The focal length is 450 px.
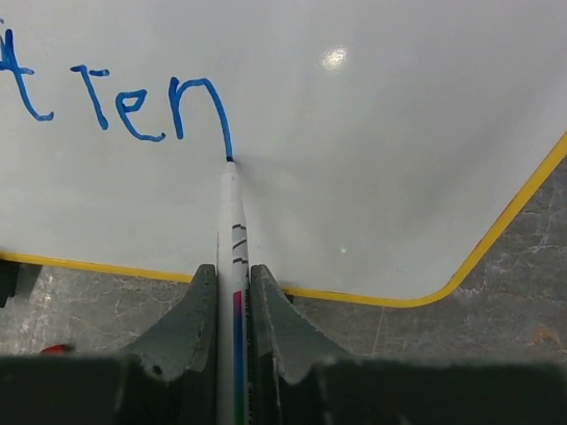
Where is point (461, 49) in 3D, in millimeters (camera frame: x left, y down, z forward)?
(-57, -53, 153)

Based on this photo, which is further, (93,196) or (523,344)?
(523,344)

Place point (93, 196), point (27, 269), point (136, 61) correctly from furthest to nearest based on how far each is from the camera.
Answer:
point (27, 269) → point (93, 196) → point (136, 61)

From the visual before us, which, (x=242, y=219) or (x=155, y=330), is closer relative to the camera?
(x=155, y=330)

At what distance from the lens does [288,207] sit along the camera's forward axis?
201 mm

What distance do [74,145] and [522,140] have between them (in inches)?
6.89

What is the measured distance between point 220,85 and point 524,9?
0.098 m

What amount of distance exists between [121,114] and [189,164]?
0.110 feet

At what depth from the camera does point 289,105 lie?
16.5 centimetres

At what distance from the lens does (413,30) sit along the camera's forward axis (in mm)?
148

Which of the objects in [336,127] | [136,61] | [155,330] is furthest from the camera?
[336,127]

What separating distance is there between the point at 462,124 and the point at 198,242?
0.410 feet

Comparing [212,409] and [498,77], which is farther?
[498,77]

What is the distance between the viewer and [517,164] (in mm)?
187

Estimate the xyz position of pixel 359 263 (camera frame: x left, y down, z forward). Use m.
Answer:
(-0.037, 0.026, 0.228)

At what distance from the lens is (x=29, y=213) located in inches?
7.89

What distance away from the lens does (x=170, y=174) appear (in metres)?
0.187

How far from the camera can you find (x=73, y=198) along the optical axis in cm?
19.5

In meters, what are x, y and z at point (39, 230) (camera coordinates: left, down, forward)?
(0.120, 0.009, 0.208)

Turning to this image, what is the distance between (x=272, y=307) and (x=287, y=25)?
0.092 meters

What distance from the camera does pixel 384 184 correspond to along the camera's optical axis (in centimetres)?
19.3

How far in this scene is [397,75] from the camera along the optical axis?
6.24 inches

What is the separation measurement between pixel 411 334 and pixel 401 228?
0.326 ft
